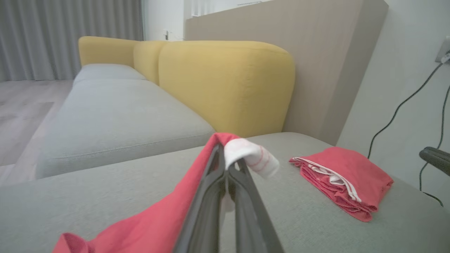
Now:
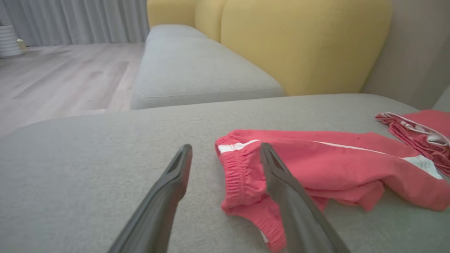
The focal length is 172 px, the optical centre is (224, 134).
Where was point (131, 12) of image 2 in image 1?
[61, 49]
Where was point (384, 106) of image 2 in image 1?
[298, 145]
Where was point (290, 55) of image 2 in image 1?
[219, 102]
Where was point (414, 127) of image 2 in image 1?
[319, 169]
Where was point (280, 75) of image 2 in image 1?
[213, 118]
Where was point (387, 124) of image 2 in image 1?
[299, 167]
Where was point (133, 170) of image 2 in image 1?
out of view
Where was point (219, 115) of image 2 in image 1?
[136, 180]
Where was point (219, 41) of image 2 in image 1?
[157, 83]
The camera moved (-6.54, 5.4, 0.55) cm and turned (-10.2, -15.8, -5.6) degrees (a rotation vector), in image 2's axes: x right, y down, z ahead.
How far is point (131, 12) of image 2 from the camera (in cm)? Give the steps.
In image 1: (61, 49)
Lens distortion: too large to triangulate
Depth ≈ 284.7 cm
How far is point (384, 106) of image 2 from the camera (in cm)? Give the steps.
In image 1: (298, 145)
Lens distortion: too large to triangulate
Depth ≈ 46.0 cm
